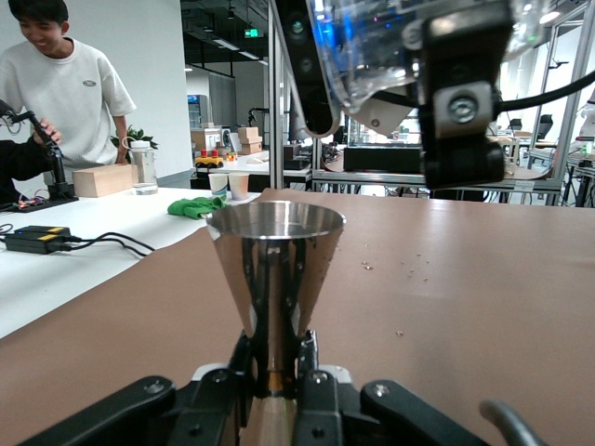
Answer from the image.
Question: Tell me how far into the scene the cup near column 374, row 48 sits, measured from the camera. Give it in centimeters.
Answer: 16.4cm, roughly.

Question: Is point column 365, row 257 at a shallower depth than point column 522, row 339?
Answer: no

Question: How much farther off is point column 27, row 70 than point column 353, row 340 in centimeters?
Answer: It's 104.5cm deeper.

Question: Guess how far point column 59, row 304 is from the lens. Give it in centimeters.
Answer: Somewhere near 53.9cm.

